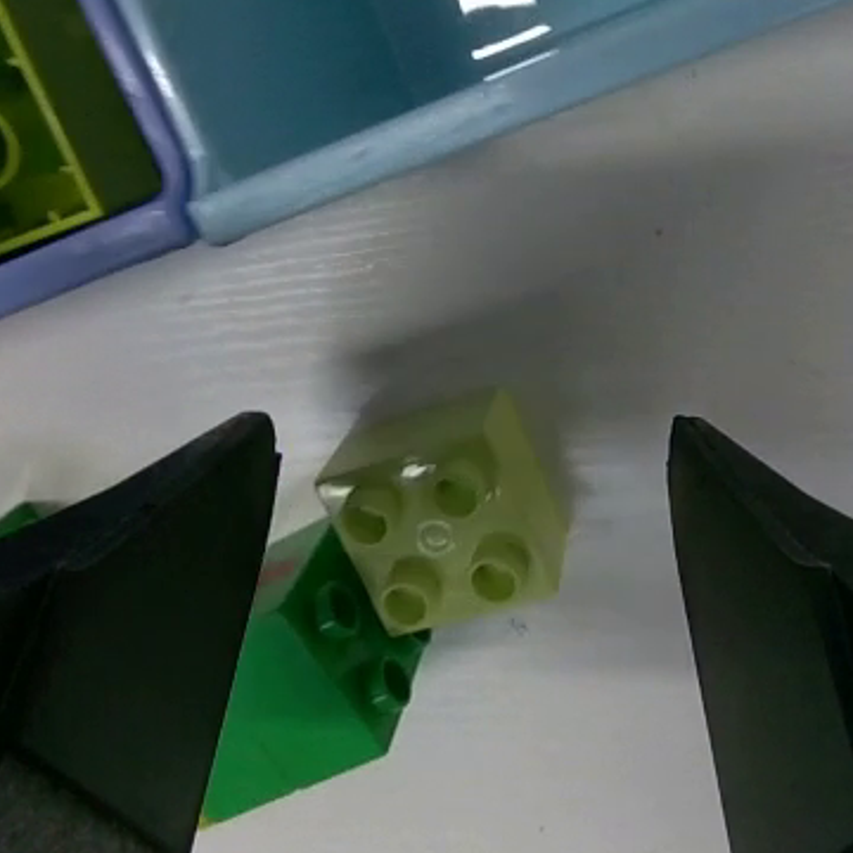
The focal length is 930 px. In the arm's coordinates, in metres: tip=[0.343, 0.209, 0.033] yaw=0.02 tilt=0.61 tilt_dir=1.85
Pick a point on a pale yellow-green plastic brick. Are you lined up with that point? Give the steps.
Pale yellow-green plastic brick: at (439, 515)
Where the gripper would land if lowered straight down: (467, 437)
Offset right in the image: about -0.004 m
Offset up in the image: about -0.012 m
Image right, in the arm's axes = (cos(yaw), sin(yaw)) = (cos(0.02), sin(0.02)) = (1.000, 0.020)
Image up, in the arm's axes = (-sin(yaw), cos(yaw)) = (-0.020, 1.000)
Move = offset right * image right + offset up * image up = -0.004 * (1.000, 0.020) + (-0.012) * (-0.020, 1.000) = (-0.004, -0.012) m
New position = tip + move = (0.343, 0.209) + (-0.004, -0.012) = (0.339, 0.197) m
Distance to move = sqrt((-0.004)^2 + (-0.012)^2) = 0.013 m
Lined up (within 0.02 m)? 0.013 < 0.02, so yes
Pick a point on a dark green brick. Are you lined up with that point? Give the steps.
Dark green brick: at (299, 712)
Where the gripper would land if lowered straight down: (467, 437)
Offset right in the image: about -0.025 m
Offset up in the image: about -0.044 m
Image right, in the arm's axes = (cos(yaw), sin(yaw)) = (cos(0.02), sin(0.02)) = (1.000, 0.020)
Image up, in the arm's axes = (-sin(yaw), cos(yaw)) = (-0.020, 1.000)
Move = offset right * image right + offset up * image up = -0.025 * (1.000, 0.020) + (-0.044) * (-0.020, 1.000) = (-0.024, -0.044) m
New position = tip + move = (0.343, 0.209) + (-0.024, -0.044) = (0.319, 0.165) m
Distance to move = sqrt((-0.024)^2 + (-0.044)^2) = 0.050 m
Lined up (within 0.02 m)? 0.050 >= 0.02, so no
